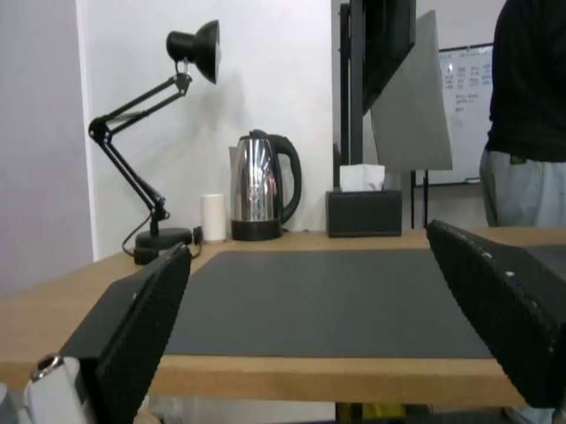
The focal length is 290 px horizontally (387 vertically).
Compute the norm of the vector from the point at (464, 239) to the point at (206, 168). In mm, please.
Somewhere around 900 mm.
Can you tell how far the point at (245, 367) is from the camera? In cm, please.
24.3 cm.
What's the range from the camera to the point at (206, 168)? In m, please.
0.935 m or so.
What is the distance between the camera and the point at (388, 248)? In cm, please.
Close to 62.7 cm.
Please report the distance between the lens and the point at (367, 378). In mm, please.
Its depth is about 229 mm.
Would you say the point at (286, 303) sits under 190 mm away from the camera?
Nope.
